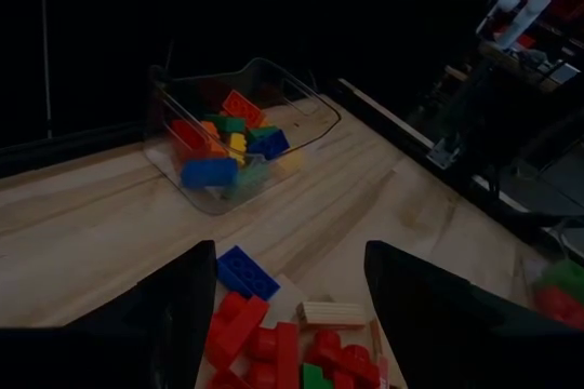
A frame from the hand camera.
How wide is the blue brick at (236, 263), for grasping purposes?

1.4 inches.

Distance of the blue brick at (236, 263) from the lens?

14.3 inches.

The blue brick at (236, 263) length?

2.5 inches.

Please determine how far apart the green block at (566, 275) and the blue brick at (236, 263) are.

23.3 inches.

